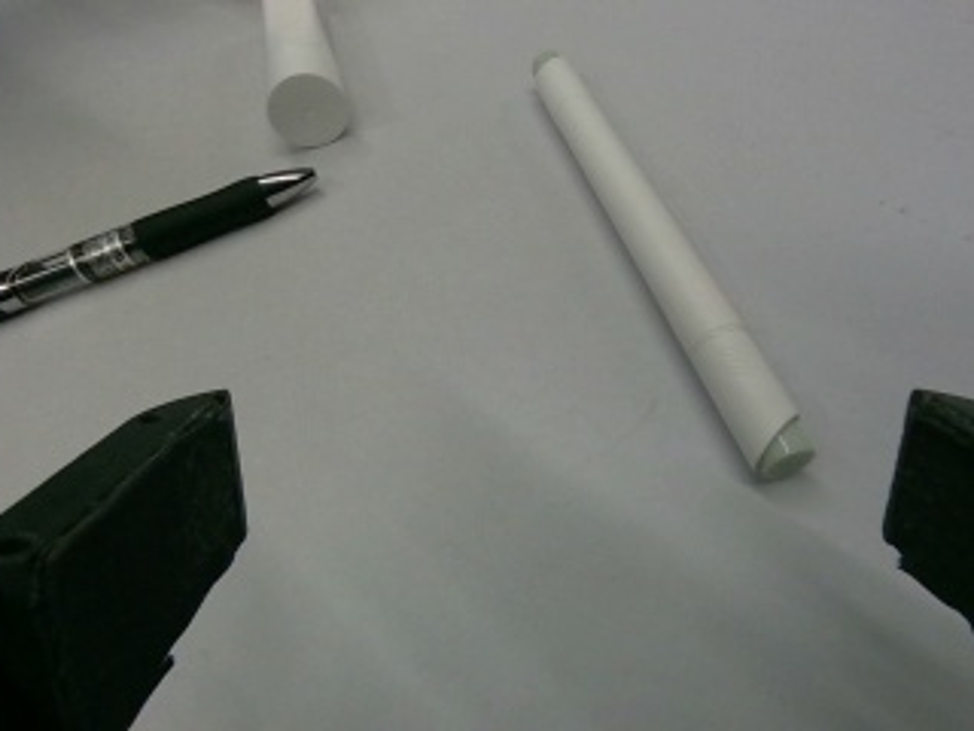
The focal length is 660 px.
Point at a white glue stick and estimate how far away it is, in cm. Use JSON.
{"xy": [759, 412], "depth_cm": 12.2}
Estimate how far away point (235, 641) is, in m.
0.126
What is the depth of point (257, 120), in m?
0.229
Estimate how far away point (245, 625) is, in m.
0.127
